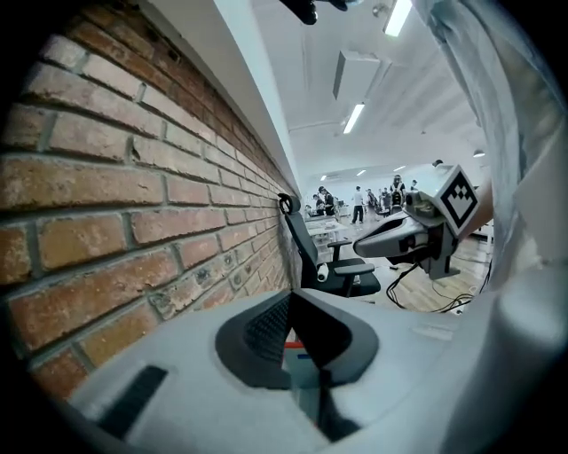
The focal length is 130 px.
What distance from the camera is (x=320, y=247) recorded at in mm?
1507

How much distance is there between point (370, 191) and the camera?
4.633m

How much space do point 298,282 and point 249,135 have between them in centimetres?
141.1

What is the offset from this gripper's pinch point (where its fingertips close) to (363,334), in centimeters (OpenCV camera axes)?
(2.8, -0.1, -6.3)

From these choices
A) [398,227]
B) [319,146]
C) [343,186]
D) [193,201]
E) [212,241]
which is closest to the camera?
[398,227]

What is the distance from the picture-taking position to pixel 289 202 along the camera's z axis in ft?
2.945

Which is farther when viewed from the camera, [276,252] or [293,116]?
[293,116]

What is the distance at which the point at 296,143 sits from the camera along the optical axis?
3491 millimetres

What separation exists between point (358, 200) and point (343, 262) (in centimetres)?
431.4

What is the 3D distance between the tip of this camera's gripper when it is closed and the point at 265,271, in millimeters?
501

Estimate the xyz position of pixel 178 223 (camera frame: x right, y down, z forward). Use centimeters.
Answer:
(-19.2, 0.1, 20.1)

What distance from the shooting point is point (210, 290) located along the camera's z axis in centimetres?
24.3

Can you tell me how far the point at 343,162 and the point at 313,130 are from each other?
58.15 inches

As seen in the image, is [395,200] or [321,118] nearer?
[321,118]

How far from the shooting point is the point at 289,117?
95.11 inches

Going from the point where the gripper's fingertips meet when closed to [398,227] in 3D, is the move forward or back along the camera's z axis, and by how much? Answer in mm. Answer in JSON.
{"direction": "forward", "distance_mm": 53}

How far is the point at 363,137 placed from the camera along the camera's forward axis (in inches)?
129.57

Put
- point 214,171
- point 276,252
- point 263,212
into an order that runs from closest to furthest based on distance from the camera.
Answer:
1. point 214,171
2. point 263,212
3. point 276,252

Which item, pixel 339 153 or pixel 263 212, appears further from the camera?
pixel 339 153

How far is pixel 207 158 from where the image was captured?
297mm

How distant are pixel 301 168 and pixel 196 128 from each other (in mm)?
4099

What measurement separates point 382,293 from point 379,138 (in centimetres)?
436.9

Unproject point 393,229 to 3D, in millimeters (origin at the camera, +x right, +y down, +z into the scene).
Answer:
(156, 8, 165)

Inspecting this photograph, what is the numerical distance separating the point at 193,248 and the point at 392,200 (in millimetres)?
4054

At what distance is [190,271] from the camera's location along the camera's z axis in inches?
8.09

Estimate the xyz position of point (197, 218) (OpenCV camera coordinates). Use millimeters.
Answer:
(-187, -10, 250)

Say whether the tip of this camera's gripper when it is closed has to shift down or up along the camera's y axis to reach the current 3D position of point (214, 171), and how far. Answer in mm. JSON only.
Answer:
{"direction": "up", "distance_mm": 195}
